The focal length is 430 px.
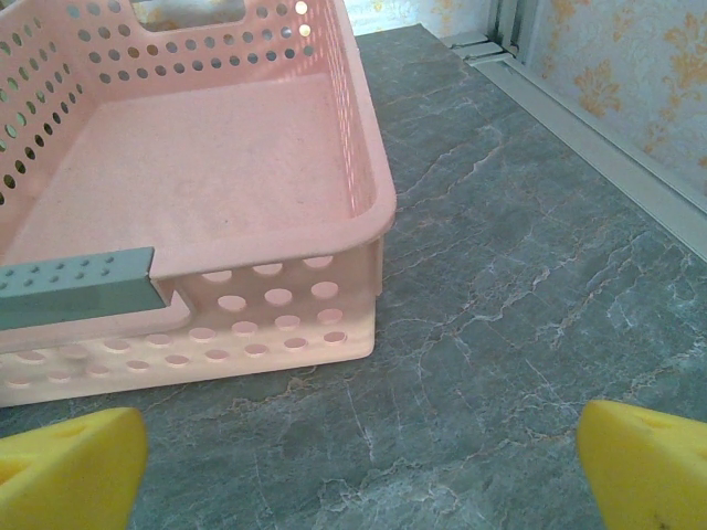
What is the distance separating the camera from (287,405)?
168mm

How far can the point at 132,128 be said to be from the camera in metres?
0.318

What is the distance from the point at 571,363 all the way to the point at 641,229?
0.311ft

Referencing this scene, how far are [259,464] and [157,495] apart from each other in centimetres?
3.6

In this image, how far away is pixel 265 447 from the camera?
15.8 centimetres

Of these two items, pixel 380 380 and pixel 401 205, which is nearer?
pixel 380 380

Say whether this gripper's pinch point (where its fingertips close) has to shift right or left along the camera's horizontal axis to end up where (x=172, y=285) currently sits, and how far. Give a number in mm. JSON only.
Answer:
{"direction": "left", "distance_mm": 49}

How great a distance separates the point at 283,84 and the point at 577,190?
235 millimetres

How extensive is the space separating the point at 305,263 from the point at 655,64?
335 mm

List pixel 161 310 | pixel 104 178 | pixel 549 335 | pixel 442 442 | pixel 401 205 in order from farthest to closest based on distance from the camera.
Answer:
1. pixel 104 178
2. pixel 401 205
3. pixel 549 335
4. pixel 442 442
5. pixel 161 310

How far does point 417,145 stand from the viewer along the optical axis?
284 mm

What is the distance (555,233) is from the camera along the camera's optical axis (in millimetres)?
221

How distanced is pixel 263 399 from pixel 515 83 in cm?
34.6

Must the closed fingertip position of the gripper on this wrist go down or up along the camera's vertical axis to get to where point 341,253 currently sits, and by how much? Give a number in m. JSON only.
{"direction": "up", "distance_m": 0.037}

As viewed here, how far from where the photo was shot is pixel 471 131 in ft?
0.950

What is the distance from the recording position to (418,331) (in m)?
0.187

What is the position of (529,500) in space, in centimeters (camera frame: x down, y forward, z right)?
(7.8, 14.0, 5.6)

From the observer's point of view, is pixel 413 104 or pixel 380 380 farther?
pixel 413 104

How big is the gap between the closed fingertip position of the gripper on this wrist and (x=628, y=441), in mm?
51

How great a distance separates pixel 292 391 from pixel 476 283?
0.097m

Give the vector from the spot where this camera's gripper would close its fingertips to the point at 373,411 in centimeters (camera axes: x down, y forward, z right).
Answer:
(2.2, 7.1, 0.6)

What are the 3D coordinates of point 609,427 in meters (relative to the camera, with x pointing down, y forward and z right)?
(0.032, 0.083, 0.049)

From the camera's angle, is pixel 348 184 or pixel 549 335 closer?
pixel 549 335

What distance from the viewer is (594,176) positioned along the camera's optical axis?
250 millimetres

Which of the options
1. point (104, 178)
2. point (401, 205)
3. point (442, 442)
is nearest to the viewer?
point (442, 442)

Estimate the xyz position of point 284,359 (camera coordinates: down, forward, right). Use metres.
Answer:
(0.038, 0.167, -0.028)

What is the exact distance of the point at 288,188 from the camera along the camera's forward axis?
0.256m
